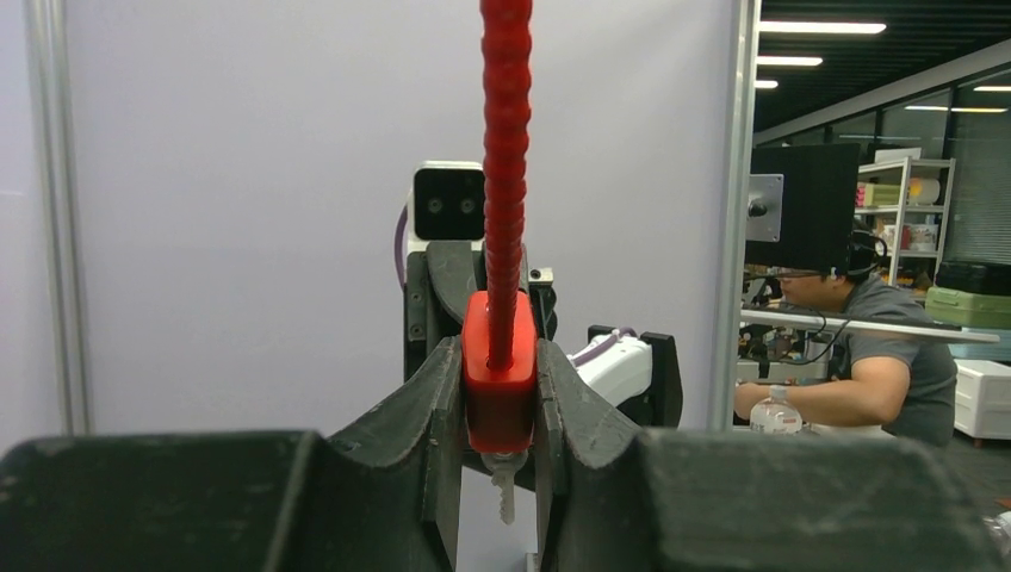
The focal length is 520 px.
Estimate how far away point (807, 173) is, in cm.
82.5
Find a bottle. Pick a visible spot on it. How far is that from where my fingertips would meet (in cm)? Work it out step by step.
Where the fingertips would meet: at (494, 351), depth ≈ 14.9 cm
Bottle: at (774, 414), depth ≈ 100.8 cm
Ahead = object depth − fingertip depth = 100.8 − 14.9 = 85.9 cm
Right of the fingertips ≈ 53.2 cm
Down from the fingertips ≈ 23.1 cm
Straight-line distance = √(ahead² + right² + down²) = √(85.9² + 53.2² + 23.1²) = 103.6 cm
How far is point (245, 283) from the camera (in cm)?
79.4
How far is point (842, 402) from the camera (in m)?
1.141
